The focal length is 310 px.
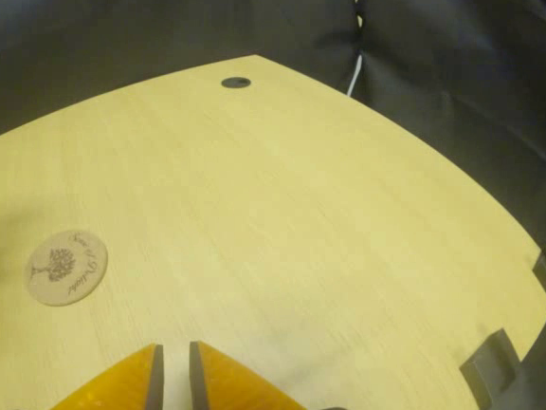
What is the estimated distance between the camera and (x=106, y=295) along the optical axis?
8.94 inches

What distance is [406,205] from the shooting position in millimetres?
317

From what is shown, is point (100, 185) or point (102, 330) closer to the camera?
point (102, 330)

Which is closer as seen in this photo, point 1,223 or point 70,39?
point 1,223

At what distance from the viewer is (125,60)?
497 millimetres

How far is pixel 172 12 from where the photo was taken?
18.69 inches

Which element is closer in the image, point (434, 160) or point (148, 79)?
point (434, 160)

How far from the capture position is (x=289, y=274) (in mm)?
254

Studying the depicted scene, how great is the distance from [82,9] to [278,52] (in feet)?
1.454

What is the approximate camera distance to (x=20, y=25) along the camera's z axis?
1.025 ft

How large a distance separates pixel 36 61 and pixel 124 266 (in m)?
0.498

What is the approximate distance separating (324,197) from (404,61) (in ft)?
1.505

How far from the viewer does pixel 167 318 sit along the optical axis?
21.8cm

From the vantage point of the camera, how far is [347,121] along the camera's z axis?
16.96 inches

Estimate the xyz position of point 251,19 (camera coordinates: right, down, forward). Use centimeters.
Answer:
(-0.9, -46.8, 57.2)

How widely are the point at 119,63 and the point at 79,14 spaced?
15.0 cm

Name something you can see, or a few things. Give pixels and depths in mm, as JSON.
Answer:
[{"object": "tabletop", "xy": [277, 229], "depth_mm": 289}, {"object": "coaster", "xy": [66, 266], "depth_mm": 240}]

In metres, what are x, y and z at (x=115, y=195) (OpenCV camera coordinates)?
(-0.179, -0.013, 0.315)
